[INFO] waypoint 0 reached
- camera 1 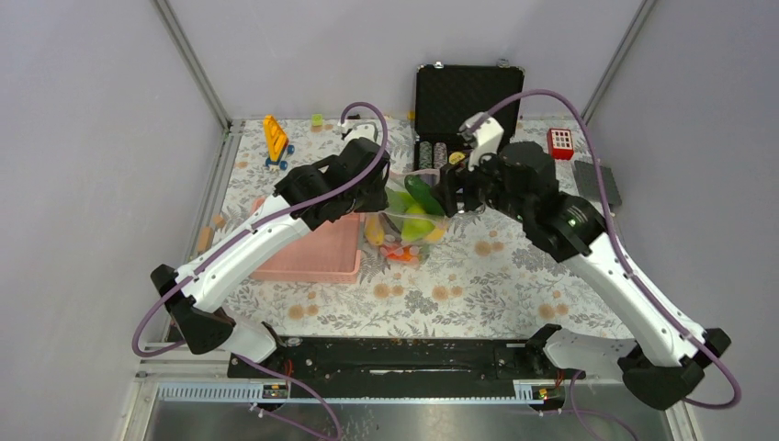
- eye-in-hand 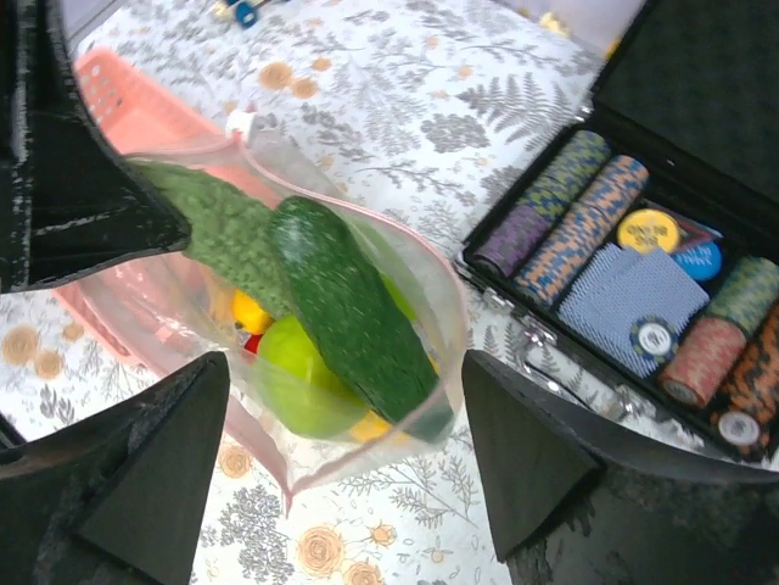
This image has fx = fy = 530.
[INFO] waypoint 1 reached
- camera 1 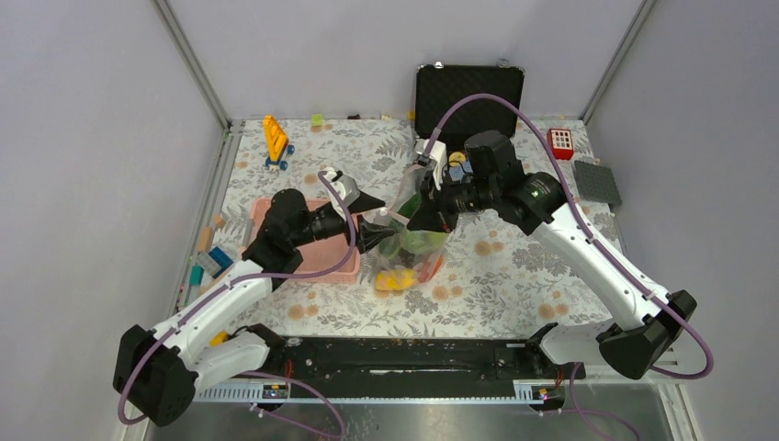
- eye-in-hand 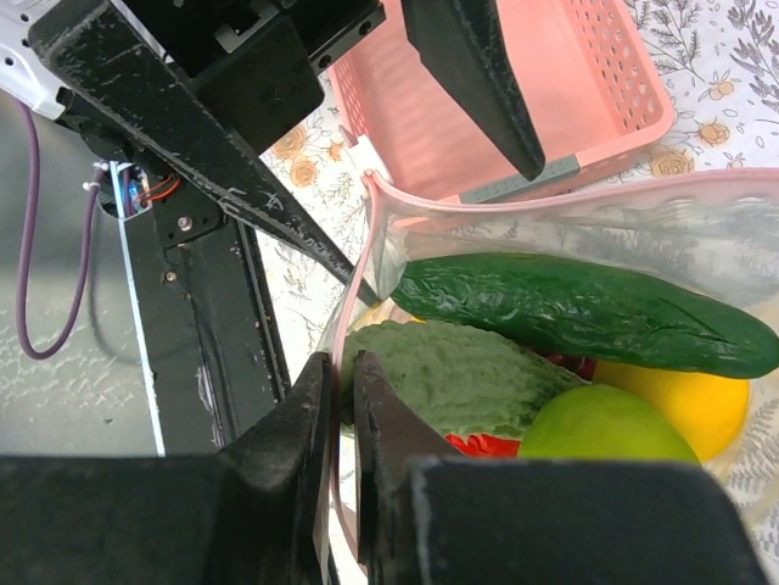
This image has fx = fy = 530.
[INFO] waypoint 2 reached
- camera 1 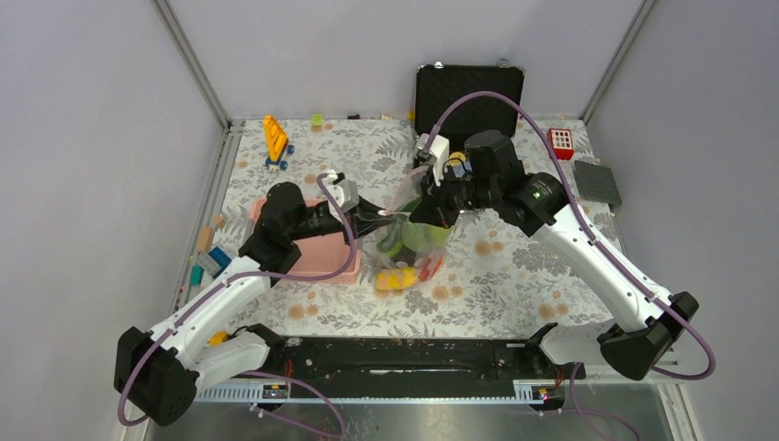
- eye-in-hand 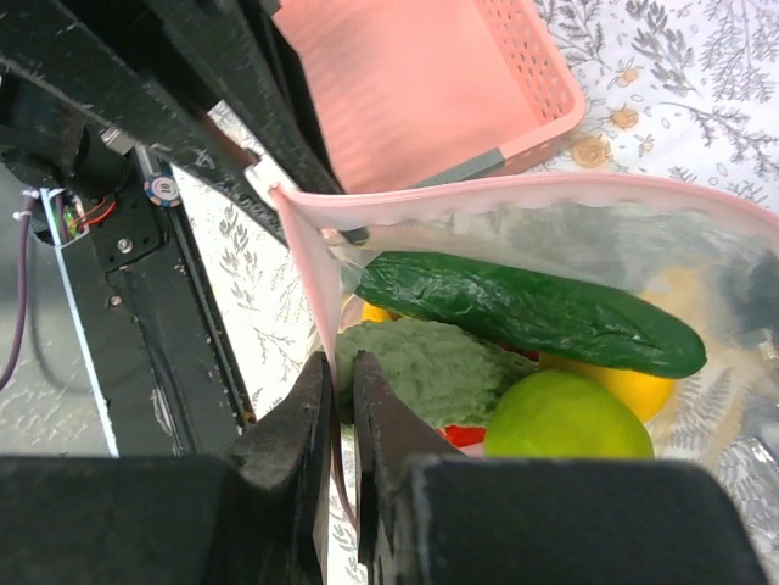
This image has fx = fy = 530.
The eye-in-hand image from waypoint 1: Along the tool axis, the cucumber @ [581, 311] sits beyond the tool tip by 0.03m.
